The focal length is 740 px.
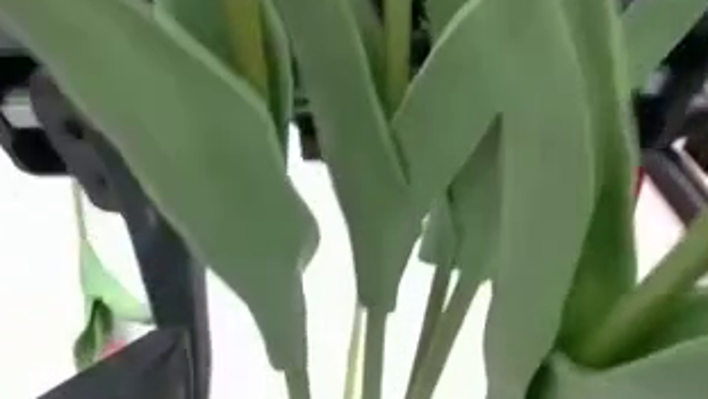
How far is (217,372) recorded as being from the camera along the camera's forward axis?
0.365 m

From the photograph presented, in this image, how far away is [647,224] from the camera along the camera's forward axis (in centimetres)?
48.9

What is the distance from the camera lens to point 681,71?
177mm

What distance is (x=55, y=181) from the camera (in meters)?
0.475

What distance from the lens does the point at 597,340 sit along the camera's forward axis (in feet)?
0.274
